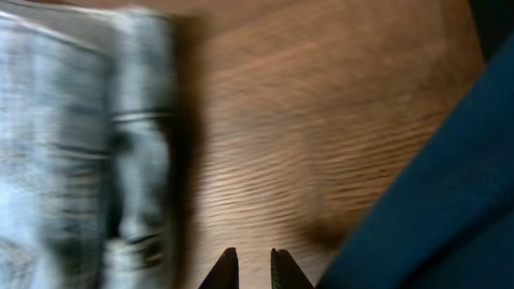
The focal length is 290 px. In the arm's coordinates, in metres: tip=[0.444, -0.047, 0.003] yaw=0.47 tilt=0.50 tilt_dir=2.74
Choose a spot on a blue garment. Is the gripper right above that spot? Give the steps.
Blue garment: pixel (442, 255)
Spot straight below the gripper: (274, 245)
Gap right in the picture ≈ 0.055 m
Gap up in the picture ≈ 0.006 m (as if seen from straight overhead; perspective puts the point's pixel below the landing spot)
Picture right, in the arm's axes = (cos(yaw), sin(yaw)) = (cos(0.47), sin(0.47)) = (0.892, 0.453)
Picture up, in the arm's axes = (-sin(yaw), cos(yaw)) = (-0.453, 0.892)
Move = gap right × picture right + gap up × picture up = 0.055 × (0.892, 0.453) + 0.006 × (-0.453, 0.892) = (0.046, 0.030) m
Goal = tip + move = (0.444, -0.047) + (0.046, 0.030) = (0.490, -0.017) m
Length of the move = √(0.046² + 0.030²) = 0.055 m
Lined up (within 0.02 m)? 0.055 ≥ 0.02, so no
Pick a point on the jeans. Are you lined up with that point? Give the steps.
Jeans: pixel (79, 75)
Spot straight below the gripper: (274, 245)
Gap right in the picture ≈ -0.062 m
Gap up in the picture ≈ 0.063 m
Picture right, in the arm's axes = (cos(yaw), sin(yaw)) = (cos(0.47), sin(0.47)) = (0.892, 0.453)
Picture up, in the arm's axes = (-sin(yaw), cos(yaw)) = (-0.453, 0.892)
Move = gap right × picture right + gap up × picture up = -0.062 × (0.892, 0.453) + 0.063 × (-0.453, 0.892) = (-0.084, 0.028) m
Goal = tip + move = (0.444, -0.047) + (-0.084, 0.028) = (0.360, -0.019) m
Length of the move = √((-0.084)² + 0.028²) = 0.089 m
Lined up (within 0.02 m)? 0.089 ≥ 0.02, so no
